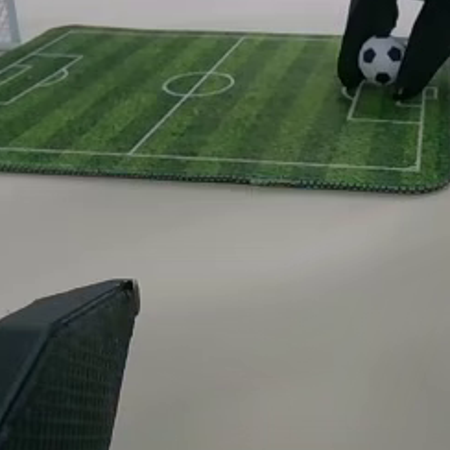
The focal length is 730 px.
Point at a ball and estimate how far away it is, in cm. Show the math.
Position in the image: (380, 56)
Edges: (371, 84), (387, 38)
Size in pixels = sqrt((387 - 371)**2 + (84 - 38)**2) = 49 px
Real size ~ 2.1 cm
Distance from the camera = focal length * real size / size in pixels = 730 * 2.1 / 49 = 31.3 cm
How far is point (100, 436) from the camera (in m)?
0.088
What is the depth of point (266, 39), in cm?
41.0
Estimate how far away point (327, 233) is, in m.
0.225
